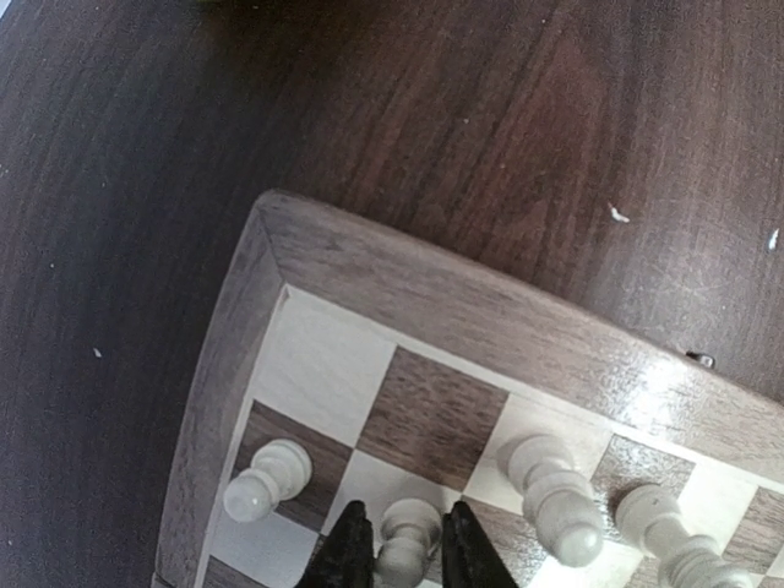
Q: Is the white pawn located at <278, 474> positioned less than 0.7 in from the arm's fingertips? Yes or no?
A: No.
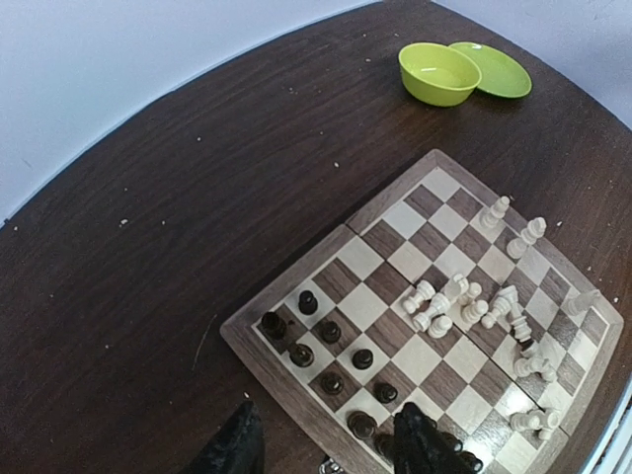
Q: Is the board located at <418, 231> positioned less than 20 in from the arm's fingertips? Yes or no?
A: Yes.
